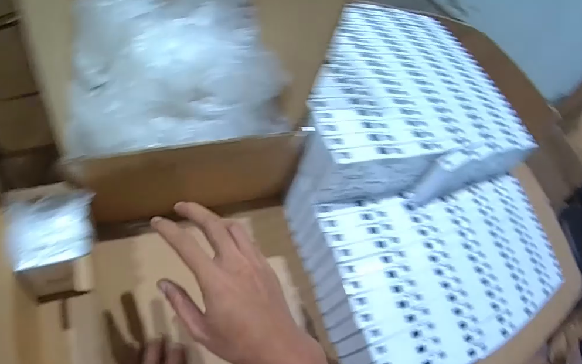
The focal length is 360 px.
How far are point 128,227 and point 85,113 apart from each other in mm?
163

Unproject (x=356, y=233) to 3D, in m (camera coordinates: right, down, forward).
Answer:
(0.087, 0.064, 0.462)

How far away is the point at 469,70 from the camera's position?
26.96 inches

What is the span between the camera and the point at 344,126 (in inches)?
17.44

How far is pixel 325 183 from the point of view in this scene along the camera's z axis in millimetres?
450

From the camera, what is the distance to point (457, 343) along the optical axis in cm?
41.3

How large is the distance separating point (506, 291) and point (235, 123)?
0.49m

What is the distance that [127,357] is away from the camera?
34.5 centimetres

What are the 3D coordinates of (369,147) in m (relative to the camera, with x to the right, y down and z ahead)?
(0.096, -0.042, 0.434)

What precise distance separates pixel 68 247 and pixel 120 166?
10.5 centimetres

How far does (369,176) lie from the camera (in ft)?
1.50

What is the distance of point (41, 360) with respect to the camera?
0.30 m

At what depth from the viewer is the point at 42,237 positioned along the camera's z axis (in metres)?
0.31

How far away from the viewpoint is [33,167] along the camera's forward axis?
385mm

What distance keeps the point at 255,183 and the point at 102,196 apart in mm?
201

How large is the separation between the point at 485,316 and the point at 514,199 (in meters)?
0.29

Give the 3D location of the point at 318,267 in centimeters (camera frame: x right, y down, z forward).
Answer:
(3.9, 11.5, 47.9)
